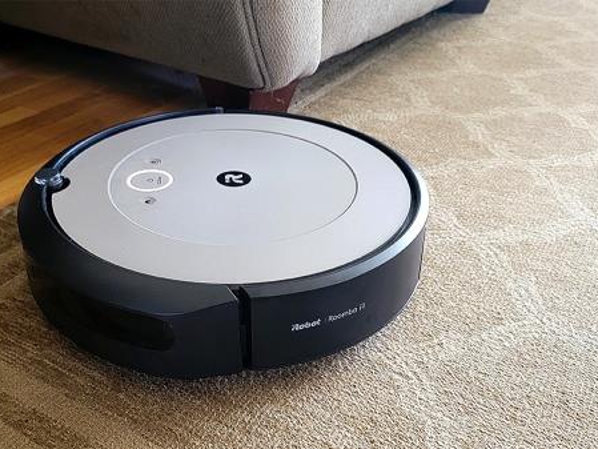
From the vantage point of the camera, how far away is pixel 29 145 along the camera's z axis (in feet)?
4.04

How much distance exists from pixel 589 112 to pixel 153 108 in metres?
0.88

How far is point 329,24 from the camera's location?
4.30ft

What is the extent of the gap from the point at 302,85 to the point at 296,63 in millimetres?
335

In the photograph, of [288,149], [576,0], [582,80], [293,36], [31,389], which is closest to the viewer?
[31,389]

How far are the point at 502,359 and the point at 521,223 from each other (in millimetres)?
320

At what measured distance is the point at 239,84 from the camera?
3.95 ft

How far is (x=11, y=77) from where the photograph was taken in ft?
4.98

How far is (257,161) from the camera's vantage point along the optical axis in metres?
0.88

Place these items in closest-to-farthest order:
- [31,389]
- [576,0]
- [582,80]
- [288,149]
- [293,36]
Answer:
[31,389] → [288,149] → [293,36] → [582,80] → [576,0]

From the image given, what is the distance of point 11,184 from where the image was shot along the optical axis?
1103 millimetres

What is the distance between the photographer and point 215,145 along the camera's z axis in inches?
35.9

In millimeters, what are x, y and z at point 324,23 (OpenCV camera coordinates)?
(46, -369, 1293)

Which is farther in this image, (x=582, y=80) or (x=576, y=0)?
(x=576, y=0)

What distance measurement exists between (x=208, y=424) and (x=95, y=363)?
15 centimetres

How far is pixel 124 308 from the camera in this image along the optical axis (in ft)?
2.17

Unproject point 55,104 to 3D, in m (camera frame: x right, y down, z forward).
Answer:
(-0.49, -0.24, 1.39)

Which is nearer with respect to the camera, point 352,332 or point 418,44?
point 352,332

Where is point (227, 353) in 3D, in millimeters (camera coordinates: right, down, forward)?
(-70, 126, 687)

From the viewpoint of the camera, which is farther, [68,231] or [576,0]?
[576,0]

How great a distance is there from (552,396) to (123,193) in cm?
51

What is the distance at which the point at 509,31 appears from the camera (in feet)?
6.51

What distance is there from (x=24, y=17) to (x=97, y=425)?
106cm
